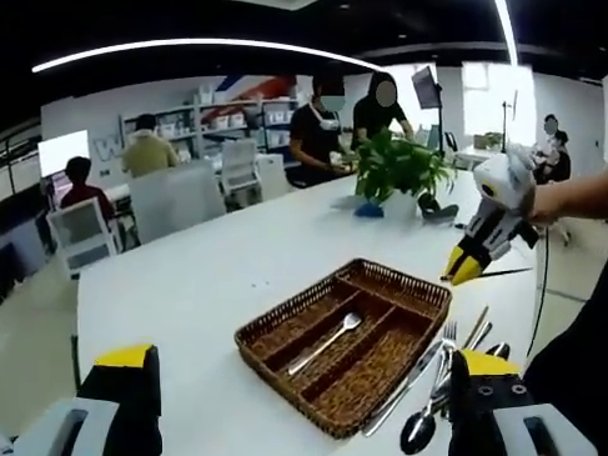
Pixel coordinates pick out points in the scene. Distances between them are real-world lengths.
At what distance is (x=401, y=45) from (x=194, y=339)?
5722 mm

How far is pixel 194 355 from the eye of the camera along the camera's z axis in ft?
1.398

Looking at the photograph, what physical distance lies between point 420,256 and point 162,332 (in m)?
0.681

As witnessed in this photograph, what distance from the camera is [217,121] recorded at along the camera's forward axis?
5128 mm

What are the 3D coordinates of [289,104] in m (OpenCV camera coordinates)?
(-0.356, -2.865, 5.644)

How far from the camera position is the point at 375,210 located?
1000mm

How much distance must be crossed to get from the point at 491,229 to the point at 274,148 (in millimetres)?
5610

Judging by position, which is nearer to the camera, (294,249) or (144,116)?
(294,249)

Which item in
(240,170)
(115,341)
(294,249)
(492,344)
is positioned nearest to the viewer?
(492,344)

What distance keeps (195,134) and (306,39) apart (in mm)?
2936

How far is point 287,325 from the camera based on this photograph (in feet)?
1.618

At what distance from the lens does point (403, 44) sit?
4022 millimetres

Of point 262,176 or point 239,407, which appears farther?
point 262,176

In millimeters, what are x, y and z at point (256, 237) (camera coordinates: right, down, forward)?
(-167, 36, 917)

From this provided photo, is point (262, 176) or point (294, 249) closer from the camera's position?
point (294, 249)

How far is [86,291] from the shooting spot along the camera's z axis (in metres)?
0.622

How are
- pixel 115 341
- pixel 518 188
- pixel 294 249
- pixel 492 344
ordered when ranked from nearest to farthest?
pixel 518 188, pixel 492 344, pixel 115 341, pixel 294 249

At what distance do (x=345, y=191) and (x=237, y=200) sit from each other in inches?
91.60

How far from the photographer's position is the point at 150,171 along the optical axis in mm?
2032

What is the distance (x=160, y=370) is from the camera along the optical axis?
0.384 metres

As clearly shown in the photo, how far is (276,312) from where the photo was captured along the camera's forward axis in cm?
48.9

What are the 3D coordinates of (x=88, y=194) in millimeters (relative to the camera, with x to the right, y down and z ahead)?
(-1752, -266, 1594)

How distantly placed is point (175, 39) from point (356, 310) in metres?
3.921
